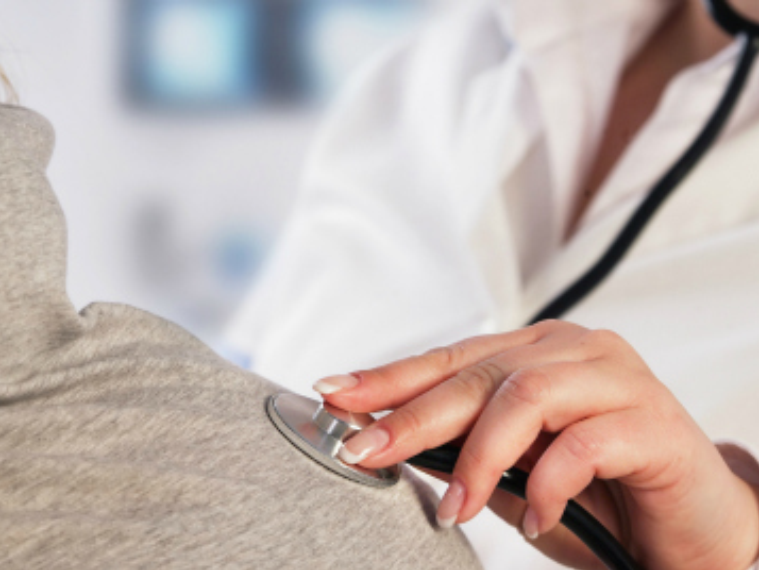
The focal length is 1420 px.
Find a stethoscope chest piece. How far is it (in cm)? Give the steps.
Location: (326, 437)
Opposite edges: (271, 396), (394, 483)
Apparent size = sqrt((394 - 271)**2 + (483 - 396)**2) = 151 px
Actual size ~ 4.4 cm
Distance = focal length * actual size / apparent size = 1420 * 4.4 / 151 = 41.4 cm
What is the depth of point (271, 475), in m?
0.389
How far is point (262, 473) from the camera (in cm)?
38.8
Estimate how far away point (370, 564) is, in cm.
39.1
